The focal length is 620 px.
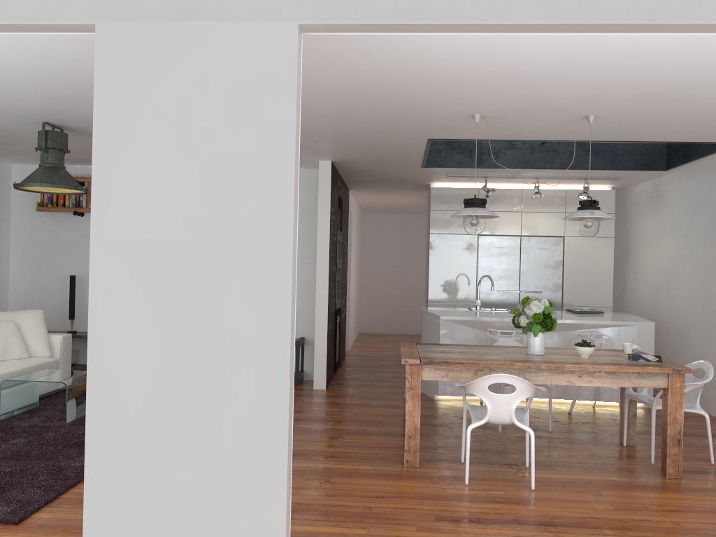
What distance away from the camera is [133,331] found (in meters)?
2.38

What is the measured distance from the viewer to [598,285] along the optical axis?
8099 mm

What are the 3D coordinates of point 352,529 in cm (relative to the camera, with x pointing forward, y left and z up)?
(317, 3, -133)

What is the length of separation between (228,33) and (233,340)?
1173 millimetres

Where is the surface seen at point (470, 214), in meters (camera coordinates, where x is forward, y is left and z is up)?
(4.45, -0.81, 0.39)

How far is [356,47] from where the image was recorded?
3.28m

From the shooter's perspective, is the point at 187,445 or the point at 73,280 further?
the point at 73,280

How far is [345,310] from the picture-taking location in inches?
354

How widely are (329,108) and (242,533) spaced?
3.11 metres

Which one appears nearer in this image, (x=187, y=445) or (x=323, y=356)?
(x=187, y=445)

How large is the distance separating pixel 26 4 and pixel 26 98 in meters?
2.25

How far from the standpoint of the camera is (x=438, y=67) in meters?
3.58

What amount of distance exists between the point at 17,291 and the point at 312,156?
4.10 metres

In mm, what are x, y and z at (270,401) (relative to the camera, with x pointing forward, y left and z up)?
(2350, 330, -502)

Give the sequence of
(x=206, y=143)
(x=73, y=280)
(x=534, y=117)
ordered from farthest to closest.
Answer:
(x=73, y=280), (x=534, y=117), (x=206, y=143)

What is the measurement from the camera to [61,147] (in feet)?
17.3

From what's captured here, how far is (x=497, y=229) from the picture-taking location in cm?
818

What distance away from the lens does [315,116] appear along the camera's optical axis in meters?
4.80

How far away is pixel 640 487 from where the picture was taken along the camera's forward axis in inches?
154

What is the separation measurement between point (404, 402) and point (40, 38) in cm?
352

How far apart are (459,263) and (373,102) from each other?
4.19 meters

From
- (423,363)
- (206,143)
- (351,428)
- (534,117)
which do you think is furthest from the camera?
(351,428)

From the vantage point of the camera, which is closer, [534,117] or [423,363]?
[423,363]
